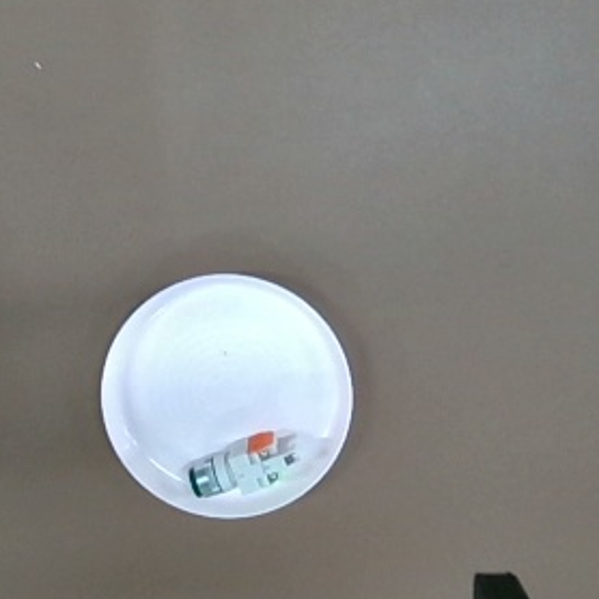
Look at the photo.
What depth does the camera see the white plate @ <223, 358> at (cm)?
61.3 cm.

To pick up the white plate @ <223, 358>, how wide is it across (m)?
0.181 m.

